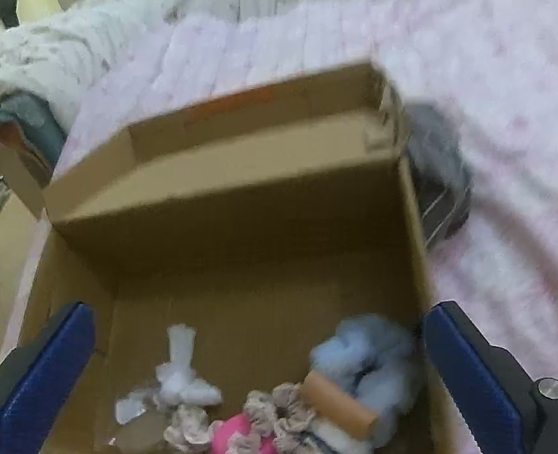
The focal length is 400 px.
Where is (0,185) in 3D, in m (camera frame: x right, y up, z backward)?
(-1.731, 0.221, -2.049)

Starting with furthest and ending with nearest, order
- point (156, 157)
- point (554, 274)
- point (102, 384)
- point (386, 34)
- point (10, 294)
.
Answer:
point (10, 294)
point (386, 34)
point (156, 157)
point (102, 384)
point (554, 274)

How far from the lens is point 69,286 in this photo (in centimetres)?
30.8

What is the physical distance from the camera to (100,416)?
0.986 ft

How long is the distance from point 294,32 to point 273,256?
568 millimetres

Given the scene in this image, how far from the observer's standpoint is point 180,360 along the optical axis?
0.30 meters

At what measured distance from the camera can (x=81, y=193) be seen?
0.35 meters

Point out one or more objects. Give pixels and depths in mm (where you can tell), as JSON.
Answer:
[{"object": "short brown cardboard tube", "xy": [342, 402], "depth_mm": 217}, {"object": "crinkly clear plastic wrapper", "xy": [137, 424]}, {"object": "bright pink ball", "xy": [231, 440], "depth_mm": 210}]

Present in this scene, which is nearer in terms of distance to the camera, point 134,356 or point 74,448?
point 74,448

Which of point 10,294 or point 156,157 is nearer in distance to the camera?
point 156,157

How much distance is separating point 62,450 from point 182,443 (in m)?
0.10

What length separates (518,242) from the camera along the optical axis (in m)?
0.29

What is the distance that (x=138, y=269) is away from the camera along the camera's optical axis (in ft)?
1.18

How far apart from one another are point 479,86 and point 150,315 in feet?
1.52

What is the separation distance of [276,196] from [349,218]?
5.7 centimetres

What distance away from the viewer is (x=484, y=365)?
0.08 metres

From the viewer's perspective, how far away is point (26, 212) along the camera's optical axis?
1.78 m

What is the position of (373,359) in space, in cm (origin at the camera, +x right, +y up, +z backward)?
(6.0, -8.5, -24.1)
